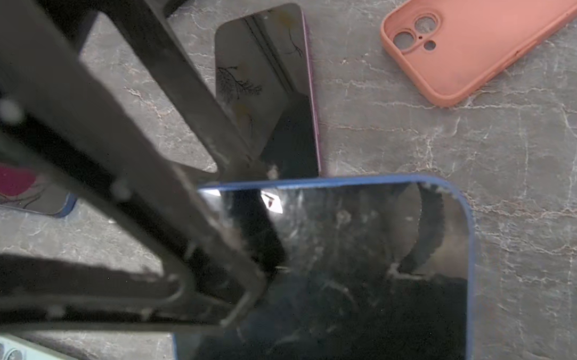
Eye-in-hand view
distance camera to point (343, 106) ... 24.7 centimeters
point (260, 314) compared to point (486, 98), nearer ... point (260, 314)
point (566, 217) camera distance ... 17.8 centimeters
